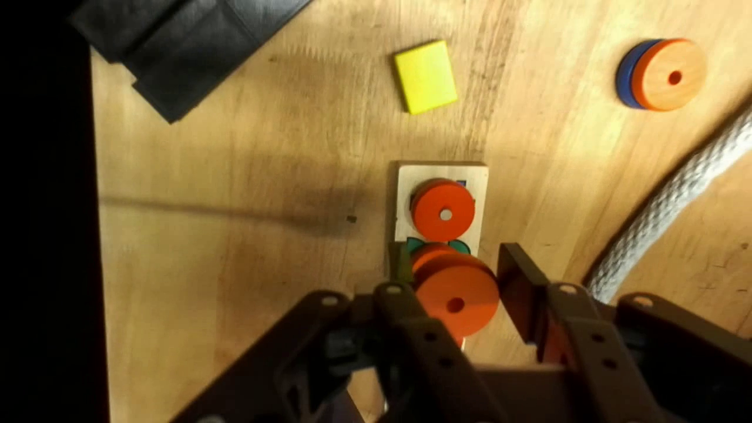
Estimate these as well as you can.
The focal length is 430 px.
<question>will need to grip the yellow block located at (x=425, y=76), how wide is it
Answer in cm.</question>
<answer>2.9cm</answer>
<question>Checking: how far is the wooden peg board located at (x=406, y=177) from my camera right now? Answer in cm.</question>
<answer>24.6cm</answer>
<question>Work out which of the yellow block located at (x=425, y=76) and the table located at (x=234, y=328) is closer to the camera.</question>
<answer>the yellow block</answer>
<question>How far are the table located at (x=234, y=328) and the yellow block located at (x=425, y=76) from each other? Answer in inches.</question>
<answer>8.1in</answer>
